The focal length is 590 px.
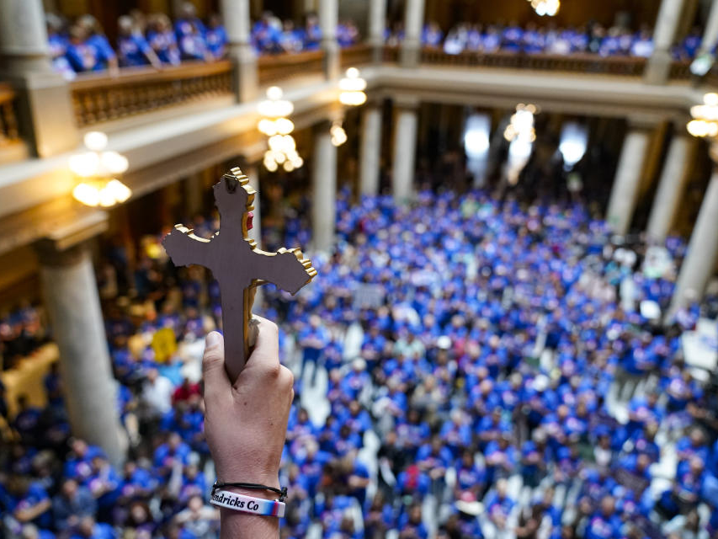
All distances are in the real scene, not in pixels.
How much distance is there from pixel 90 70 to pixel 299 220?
9103 millimetres

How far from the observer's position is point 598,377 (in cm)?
996

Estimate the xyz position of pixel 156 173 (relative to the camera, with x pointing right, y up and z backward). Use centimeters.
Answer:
(-294, 140, -850)

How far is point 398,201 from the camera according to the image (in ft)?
64.9

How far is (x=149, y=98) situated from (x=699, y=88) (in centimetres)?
1378

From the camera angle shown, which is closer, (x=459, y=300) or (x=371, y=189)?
(x=459, y=300)

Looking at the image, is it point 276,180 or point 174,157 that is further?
point 276,180

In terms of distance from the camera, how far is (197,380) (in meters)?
10.5

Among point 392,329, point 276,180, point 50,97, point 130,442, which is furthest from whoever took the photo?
point 276,180

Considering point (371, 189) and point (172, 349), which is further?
point (371, 189)

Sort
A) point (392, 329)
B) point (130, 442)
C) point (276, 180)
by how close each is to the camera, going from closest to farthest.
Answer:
point (130, 442) < point (392, 329) < point (276, 180)

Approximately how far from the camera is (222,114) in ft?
32.5

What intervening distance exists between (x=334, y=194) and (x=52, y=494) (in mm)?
11122

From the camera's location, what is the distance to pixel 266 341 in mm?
1818

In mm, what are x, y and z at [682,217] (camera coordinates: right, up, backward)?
(10978, 1759, -20457)

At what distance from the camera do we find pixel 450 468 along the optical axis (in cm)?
888

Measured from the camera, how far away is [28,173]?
19.8 feet

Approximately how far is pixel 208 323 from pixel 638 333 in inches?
328

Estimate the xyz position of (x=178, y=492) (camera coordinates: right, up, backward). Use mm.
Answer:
(-2204, -2711, -7145)

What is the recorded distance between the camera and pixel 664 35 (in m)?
15.5

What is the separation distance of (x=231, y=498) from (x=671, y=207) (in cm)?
1796

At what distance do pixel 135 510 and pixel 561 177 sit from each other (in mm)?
18908

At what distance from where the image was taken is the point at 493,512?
7368 millimetres
